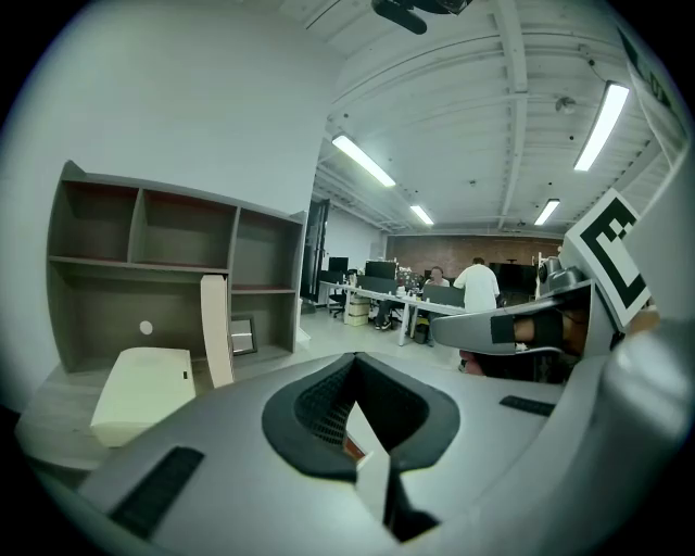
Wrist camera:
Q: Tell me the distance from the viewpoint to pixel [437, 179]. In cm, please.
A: It's roughly 243.8 cm from the lens.
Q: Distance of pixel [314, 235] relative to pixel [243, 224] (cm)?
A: ~293.8 cm
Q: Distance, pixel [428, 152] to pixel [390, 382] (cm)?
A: Roughly 272.1 cm.
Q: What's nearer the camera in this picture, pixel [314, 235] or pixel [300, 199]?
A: Pixel [300, 199] is the nearer one.
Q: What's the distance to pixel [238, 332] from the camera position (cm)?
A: About 56.3 cm.
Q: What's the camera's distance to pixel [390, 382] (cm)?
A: It's 7.4 cm away.
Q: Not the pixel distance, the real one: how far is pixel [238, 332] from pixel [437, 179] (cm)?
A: Approximately 332.3 cm.
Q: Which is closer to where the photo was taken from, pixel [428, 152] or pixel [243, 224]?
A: That's pixel [243, 224].
